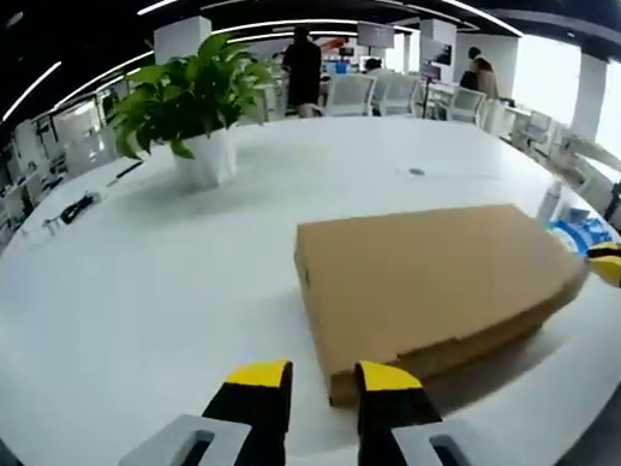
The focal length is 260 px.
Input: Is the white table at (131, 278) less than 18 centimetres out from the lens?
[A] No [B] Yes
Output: [A]
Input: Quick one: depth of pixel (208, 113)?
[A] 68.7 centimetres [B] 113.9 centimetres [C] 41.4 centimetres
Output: [C]
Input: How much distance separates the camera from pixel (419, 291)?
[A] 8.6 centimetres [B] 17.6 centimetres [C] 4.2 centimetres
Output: [B]
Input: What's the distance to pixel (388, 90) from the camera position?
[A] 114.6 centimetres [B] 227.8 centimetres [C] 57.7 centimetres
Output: [B]
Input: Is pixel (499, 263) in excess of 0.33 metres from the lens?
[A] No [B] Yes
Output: [A]
